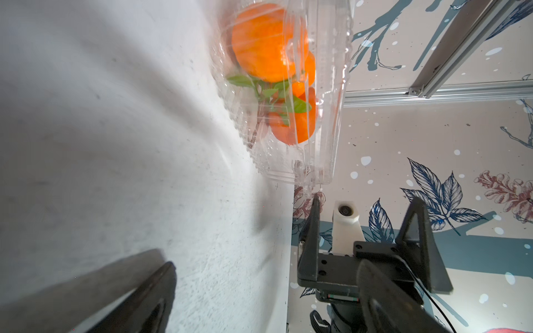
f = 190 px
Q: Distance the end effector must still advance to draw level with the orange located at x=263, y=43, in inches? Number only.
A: 2.5
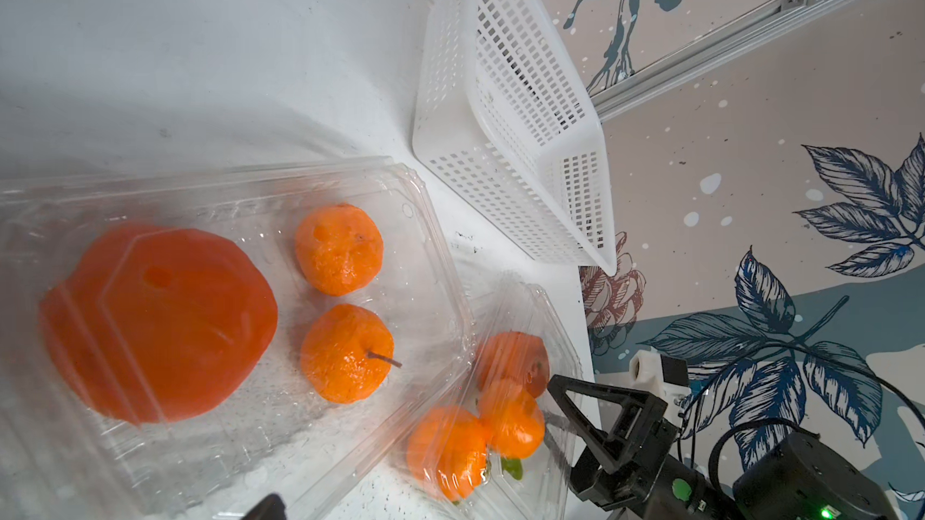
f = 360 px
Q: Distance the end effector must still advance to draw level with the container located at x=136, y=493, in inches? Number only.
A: 2.0
